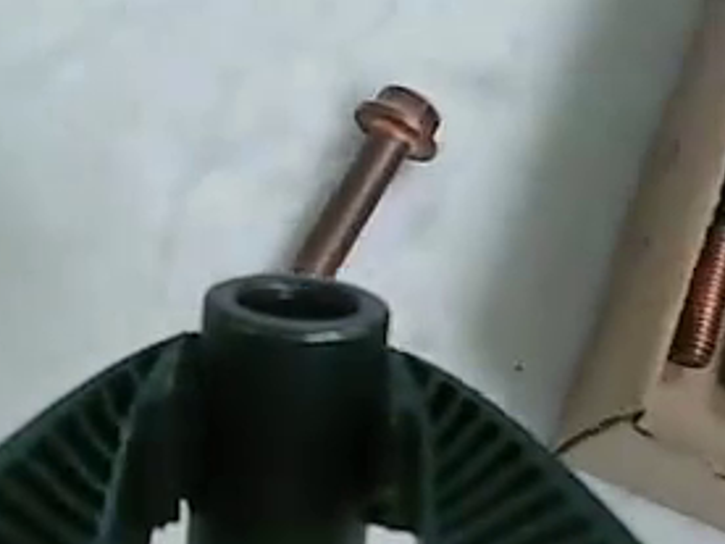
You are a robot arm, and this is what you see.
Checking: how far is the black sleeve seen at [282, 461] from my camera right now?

It's 12.5 centimetres away.

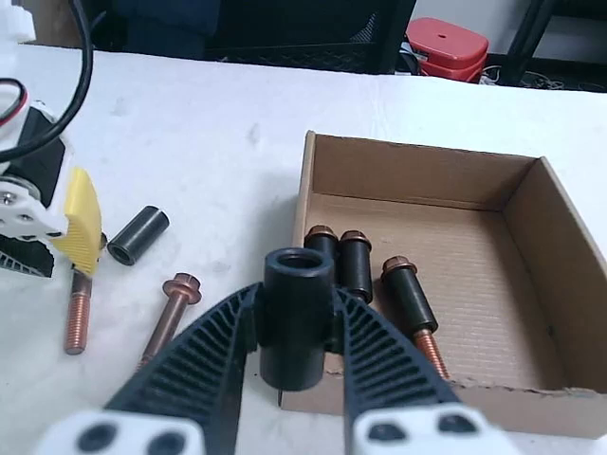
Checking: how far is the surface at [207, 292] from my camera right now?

It's 26.7 centimetres away.

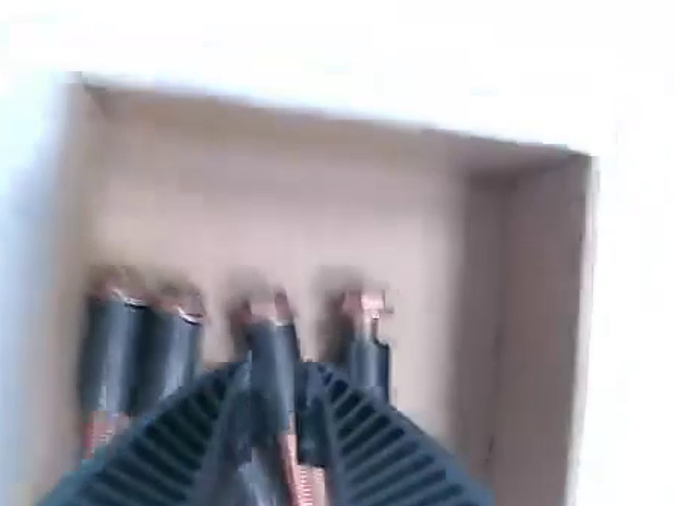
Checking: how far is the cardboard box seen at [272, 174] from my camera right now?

It's 22.5 centimetres away.

